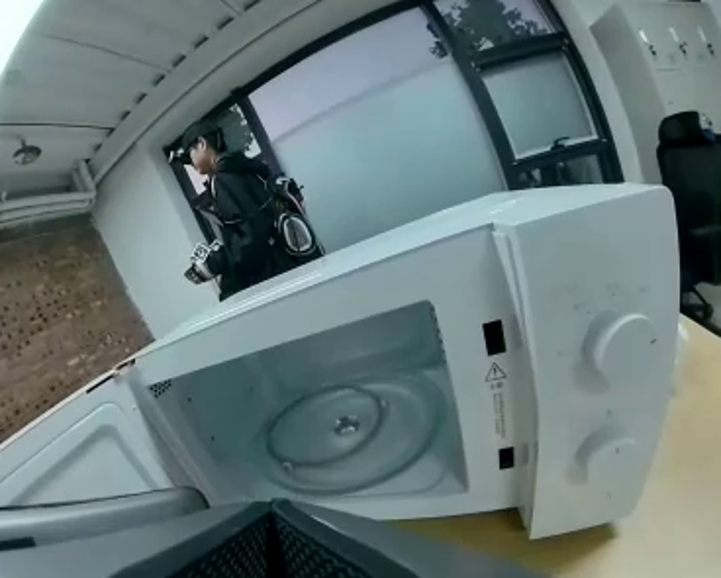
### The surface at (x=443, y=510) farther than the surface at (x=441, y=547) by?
The surface at (x=443, y=510) sits 6.2in further back.

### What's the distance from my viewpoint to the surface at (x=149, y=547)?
1.7in.

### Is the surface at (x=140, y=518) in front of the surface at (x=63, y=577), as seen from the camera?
No.

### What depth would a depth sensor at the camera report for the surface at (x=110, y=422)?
It's roughly 7.5in from the lens.

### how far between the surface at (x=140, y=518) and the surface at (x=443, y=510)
roughly 9.6in

